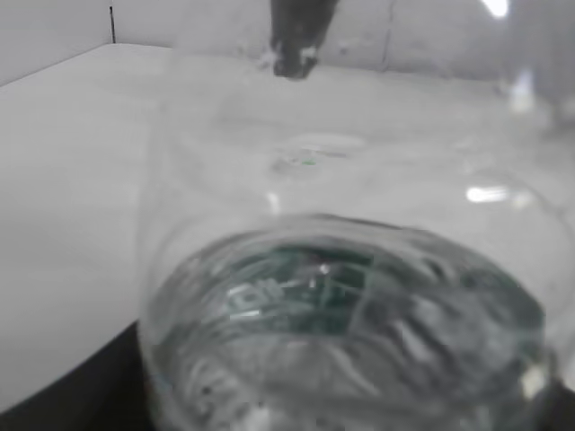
What's the camera's distance to the point at <23, 316>? Use centimeters. Just the number.
17.6
Does the camera see the point at <113, 49> from a shorter distance than the point at <10, 346>?
no
please estimate depth for the point at <98, 106>
Use centimeters. Just the number.
38.7
Let me know the depth of the point at <101, 134>. Use centimeters. Just the number.
33.7
what depth is the point at <155, 118> at
Use centimeters. Just the number.
37.6
Estimate how far from the lens the point at <133, 200> is. Use centimeters. Just the number.
25.8
The point at <98, 106> to the point at <10, 346>, how far? Use centimeters. Just the number.
26.9
